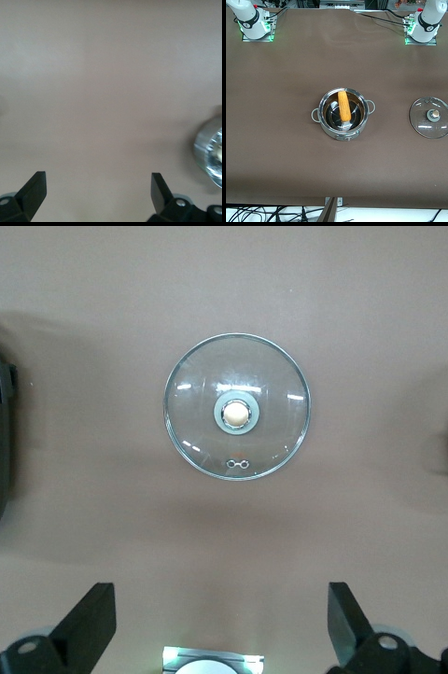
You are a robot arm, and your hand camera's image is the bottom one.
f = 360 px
Would the lid @ x=237, y=406 remain out ahead of the end effector after it moves 20 centimetres forward?
a: Yes b: No
-> a
Does the direction the gripper faces take it within 5 centimetres of the lid @ x=237, y=406?
a: Yes b: No
-> b
